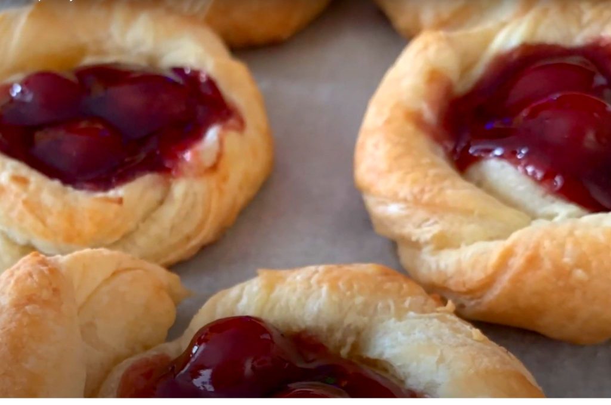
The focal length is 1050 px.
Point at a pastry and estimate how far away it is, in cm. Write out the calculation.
Location: (323, 344)
Edges: (109, 374), (512, 356)
Apparent size = √((512 - 109)² + (374 - 356)²) = 403 px
Real size ≈ 7.6 cm
Distance = focal length × real size / apparent size = 1050 × 7.6 / 403 = 19.8 cm
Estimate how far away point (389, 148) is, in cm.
24.1
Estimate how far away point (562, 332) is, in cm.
22.4
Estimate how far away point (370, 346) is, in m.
0.202
